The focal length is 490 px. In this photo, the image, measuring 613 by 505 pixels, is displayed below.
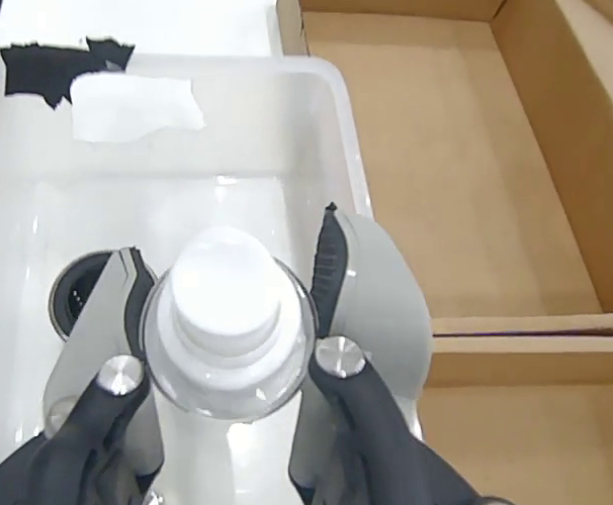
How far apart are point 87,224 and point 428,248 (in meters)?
0.232

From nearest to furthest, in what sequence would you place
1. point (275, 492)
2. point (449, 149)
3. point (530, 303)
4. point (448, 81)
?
point (275, 492), point (530, 303), point (449, 149), point (448, 81)

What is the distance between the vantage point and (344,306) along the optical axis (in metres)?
0.104

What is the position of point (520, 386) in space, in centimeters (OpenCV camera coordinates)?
(13.2, 8.4, 31.6)

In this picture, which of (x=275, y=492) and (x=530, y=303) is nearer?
(x=275, y=492)

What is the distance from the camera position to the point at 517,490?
0.288 metres

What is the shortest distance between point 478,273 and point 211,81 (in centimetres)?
22.0

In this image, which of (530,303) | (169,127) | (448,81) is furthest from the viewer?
(448,81)

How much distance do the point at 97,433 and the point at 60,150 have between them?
0.268m

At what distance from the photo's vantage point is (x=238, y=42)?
402mm

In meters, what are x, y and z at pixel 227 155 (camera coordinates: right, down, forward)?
(-0.056, -0.066, 0.323)

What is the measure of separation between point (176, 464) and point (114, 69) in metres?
0.215

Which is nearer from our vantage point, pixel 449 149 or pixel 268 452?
pixel 268 452

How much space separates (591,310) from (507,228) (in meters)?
0.079

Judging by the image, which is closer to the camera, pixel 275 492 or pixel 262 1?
pixel 275 492

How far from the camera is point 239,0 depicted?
16.75 inches

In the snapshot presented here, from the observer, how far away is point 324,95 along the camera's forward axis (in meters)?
0.273

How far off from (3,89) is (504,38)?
16.34 inches

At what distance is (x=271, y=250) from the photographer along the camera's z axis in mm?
324

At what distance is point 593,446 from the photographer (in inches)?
12.20

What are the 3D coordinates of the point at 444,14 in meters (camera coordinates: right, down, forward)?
(0.125, -0.221, 0.457)

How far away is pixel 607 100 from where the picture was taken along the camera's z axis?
1.169 feet

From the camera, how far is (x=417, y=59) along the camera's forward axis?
16.86 inches
